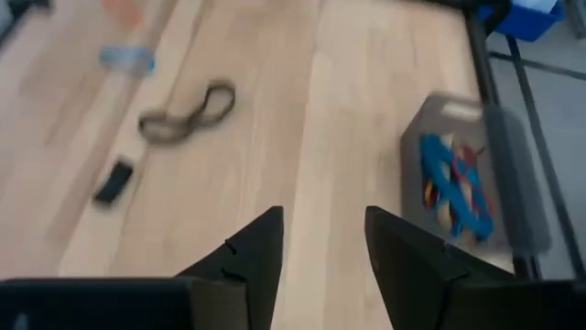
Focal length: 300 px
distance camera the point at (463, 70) 53.2 centimeters or so.
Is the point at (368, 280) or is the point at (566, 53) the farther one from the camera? The more distant is the point at (566, 53).
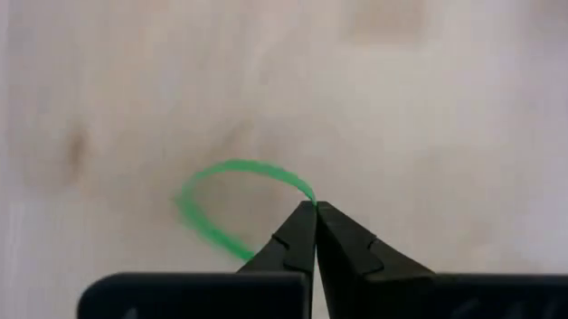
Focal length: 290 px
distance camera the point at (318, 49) 14.0 centimeters or so.
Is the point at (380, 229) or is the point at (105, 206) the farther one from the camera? The more distant is the point at (380, 229).
